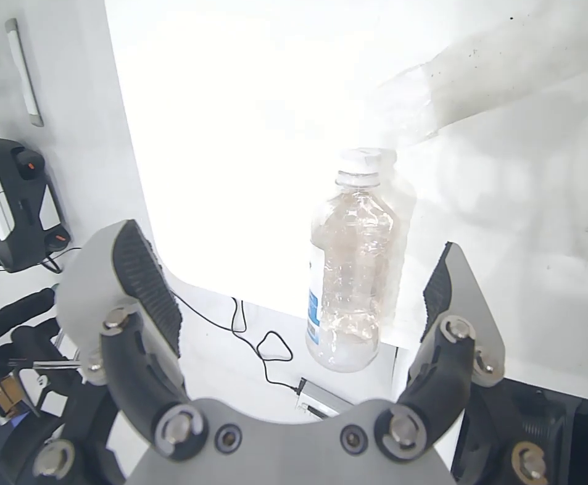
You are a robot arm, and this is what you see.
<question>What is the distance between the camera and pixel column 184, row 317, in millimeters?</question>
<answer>1464 mm</answer>
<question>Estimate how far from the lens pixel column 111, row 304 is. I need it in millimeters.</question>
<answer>84 mm</answer>
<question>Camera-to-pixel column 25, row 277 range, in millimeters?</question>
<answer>2107 mm</answer>
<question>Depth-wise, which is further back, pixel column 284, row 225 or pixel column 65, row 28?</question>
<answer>pixel column 65, row 28</answer>
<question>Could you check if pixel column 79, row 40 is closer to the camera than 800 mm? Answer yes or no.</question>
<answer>no</answer>
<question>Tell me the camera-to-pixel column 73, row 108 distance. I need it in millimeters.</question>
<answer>1228 mm</answer>
